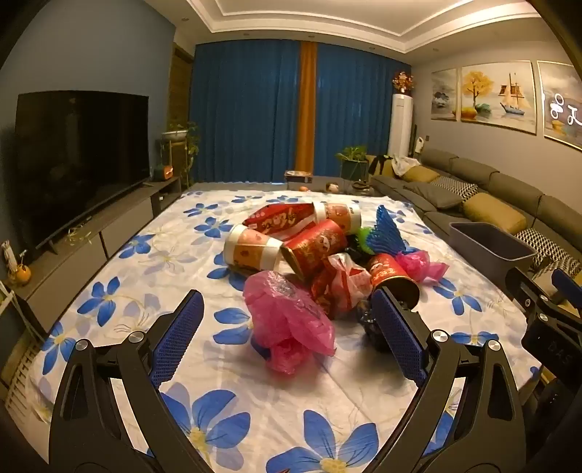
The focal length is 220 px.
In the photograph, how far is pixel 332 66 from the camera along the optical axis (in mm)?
2674

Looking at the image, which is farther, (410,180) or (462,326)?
(410,180)

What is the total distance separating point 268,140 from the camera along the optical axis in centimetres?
316.0

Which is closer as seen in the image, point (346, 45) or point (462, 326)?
point (462, 326)

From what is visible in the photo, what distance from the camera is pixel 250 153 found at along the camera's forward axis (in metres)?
3.231

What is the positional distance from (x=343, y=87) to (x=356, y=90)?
0.216 meters

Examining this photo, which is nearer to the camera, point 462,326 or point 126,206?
point 462,326

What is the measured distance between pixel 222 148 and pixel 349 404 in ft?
11.491

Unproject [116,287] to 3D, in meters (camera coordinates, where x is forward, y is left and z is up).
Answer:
(0.270, 0.276, -0.091)

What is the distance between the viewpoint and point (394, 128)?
2940 millimetres

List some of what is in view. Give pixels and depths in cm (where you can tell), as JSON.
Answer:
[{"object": "crumpled pink plastic bag", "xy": [287, 317], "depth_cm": 20.1}, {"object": "TV", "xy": [80, 153]}, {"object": "flowered tablecloth", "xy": [175, 255], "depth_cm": 37.3}]

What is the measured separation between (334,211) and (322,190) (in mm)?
1270

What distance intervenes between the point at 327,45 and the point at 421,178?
249.7 centimetres

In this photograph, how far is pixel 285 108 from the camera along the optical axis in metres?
2.965

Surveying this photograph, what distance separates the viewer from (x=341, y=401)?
6.37 inches

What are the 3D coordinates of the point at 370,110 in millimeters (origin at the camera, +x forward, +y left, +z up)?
(2978, -1307, 1927)

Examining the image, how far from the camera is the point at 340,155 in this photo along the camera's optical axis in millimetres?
1642

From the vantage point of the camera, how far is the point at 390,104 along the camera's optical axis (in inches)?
115.05
